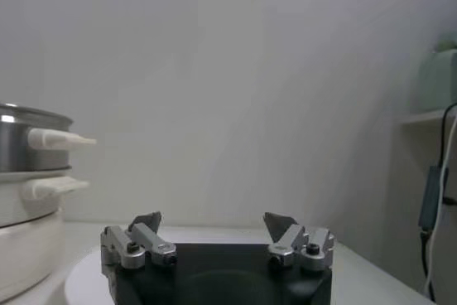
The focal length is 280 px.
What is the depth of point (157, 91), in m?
0.671
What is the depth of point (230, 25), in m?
0.672
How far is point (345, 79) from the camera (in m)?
0.690
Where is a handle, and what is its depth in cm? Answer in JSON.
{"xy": [38, 189], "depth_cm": 30.7}
